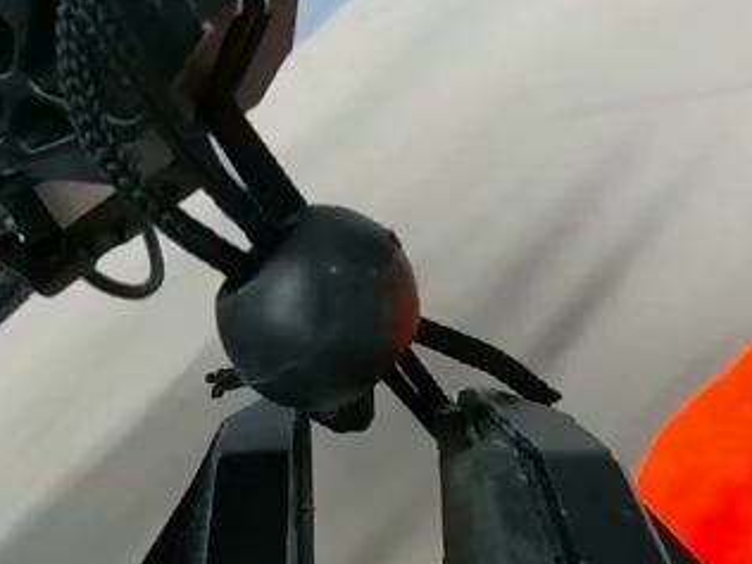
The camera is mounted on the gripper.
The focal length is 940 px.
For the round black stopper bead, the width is 2.1 cm.
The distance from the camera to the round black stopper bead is 8.8 cm.
